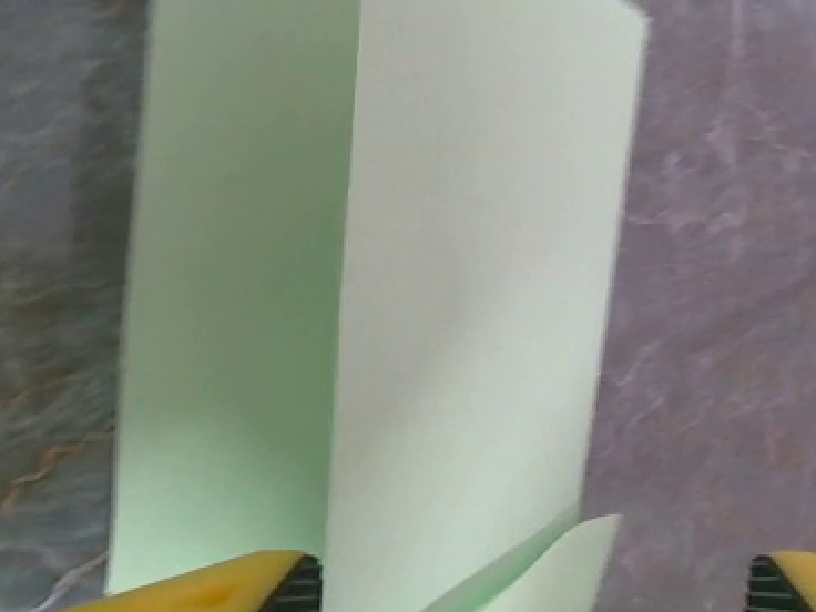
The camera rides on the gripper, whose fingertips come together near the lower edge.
Q1. Need to align with the creased pale green paper plane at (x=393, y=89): what's my horizontal and vertical correction?
A1. left by 21 millimeters / up by 40 millimeters

Q2. Camera distance of the creased pale green paper plane?
A2. 128 millimeters

